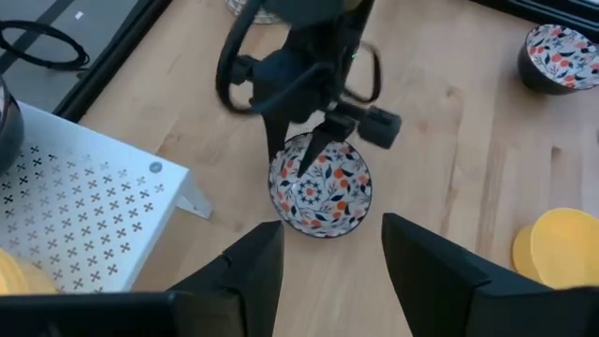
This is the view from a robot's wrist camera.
Input: Straight-line distance, gripper fingertips to the yellow bowl @ (556,243)?
Output: Approximately 16.6 in.
